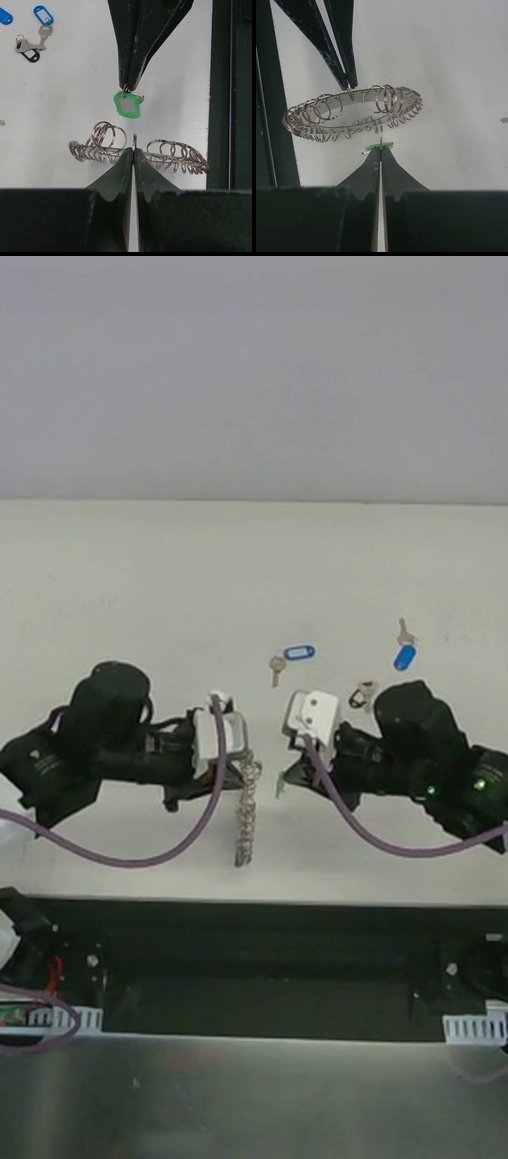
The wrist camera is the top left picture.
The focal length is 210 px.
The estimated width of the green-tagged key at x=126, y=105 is 2 cm.
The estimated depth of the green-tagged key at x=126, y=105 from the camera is 18 cm.
